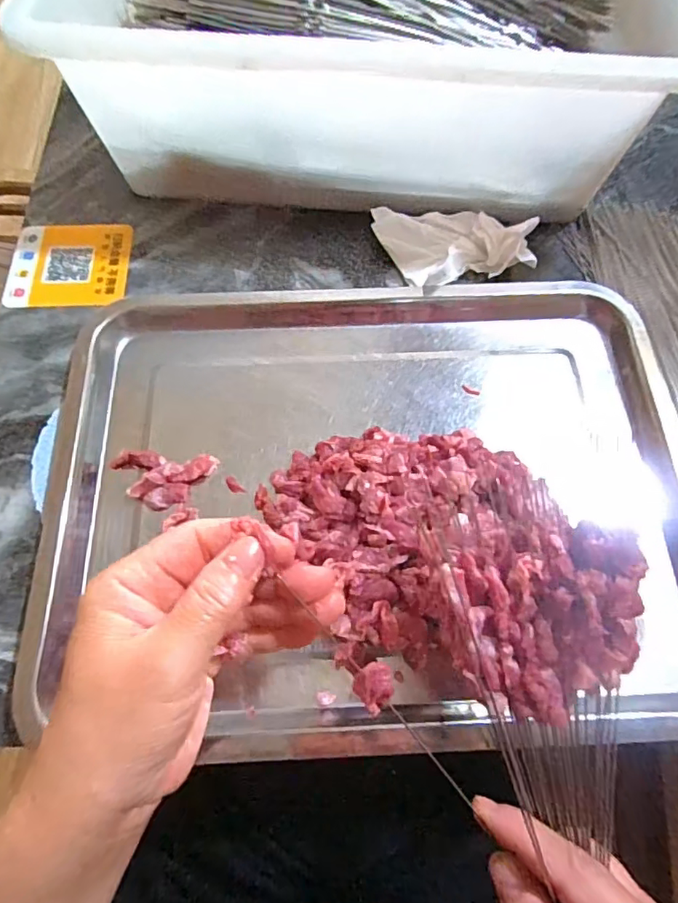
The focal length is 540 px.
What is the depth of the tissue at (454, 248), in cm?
41.1
